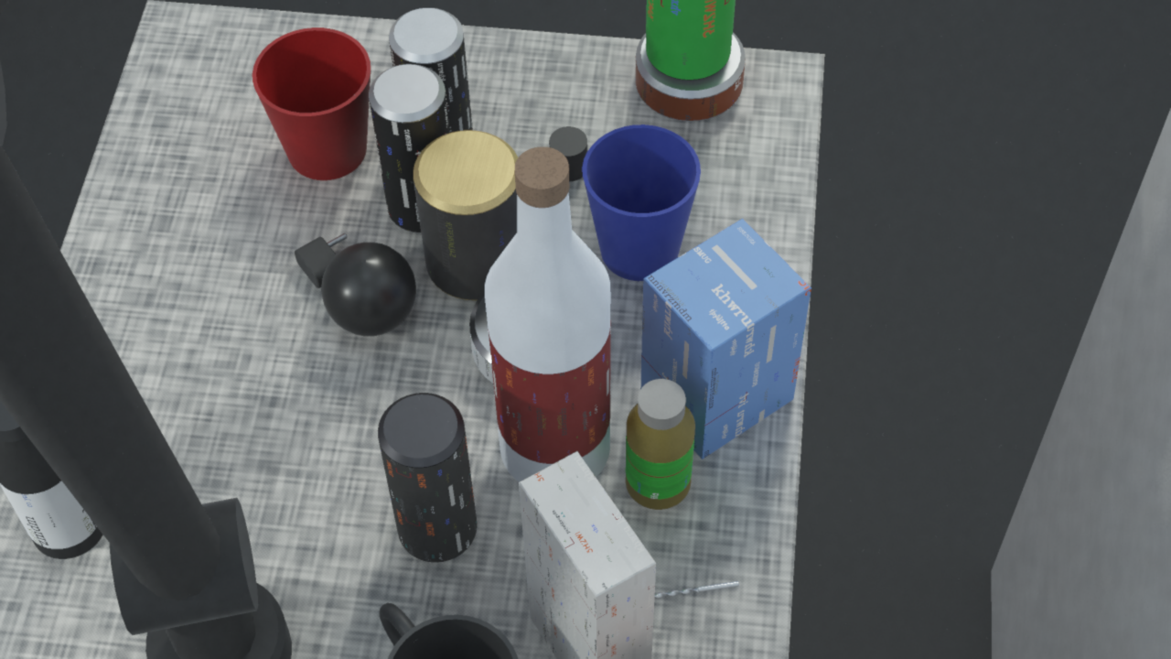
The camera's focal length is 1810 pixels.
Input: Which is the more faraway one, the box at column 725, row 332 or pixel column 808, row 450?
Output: Pixel column 808, row 450.
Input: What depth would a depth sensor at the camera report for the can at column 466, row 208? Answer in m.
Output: 1.226 m.
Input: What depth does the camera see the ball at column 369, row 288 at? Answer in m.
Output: 1.249 m.
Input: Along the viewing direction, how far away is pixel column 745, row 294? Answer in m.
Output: 1.151 m.
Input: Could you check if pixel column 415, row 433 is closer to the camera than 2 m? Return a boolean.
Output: True
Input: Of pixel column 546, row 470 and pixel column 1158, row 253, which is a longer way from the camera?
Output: Pixel column 1158, row 253.
